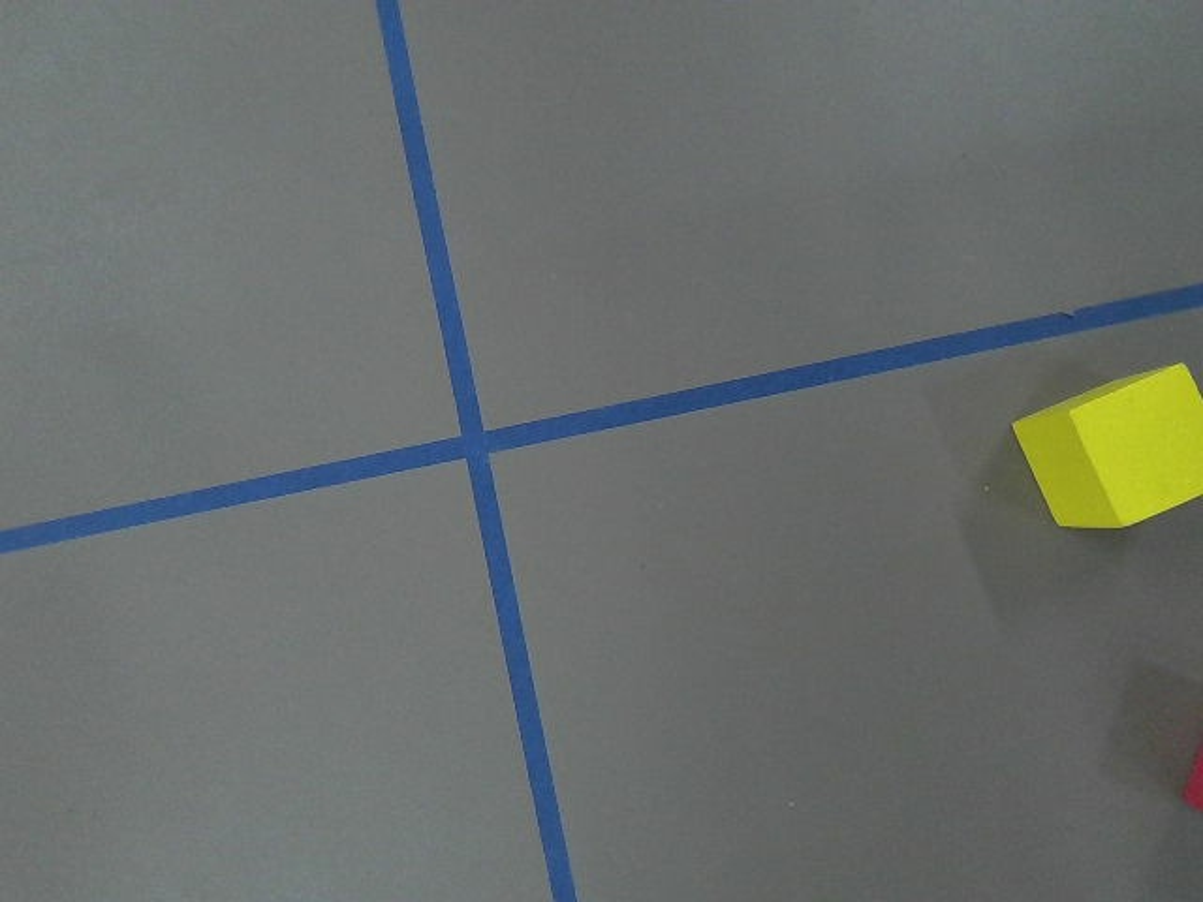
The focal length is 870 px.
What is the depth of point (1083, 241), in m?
0.383
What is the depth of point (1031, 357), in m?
0.382
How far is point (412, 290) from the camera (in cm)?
38.9
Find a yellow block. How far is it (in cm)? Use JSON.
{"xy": [1113, 451], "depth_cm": 33.0}
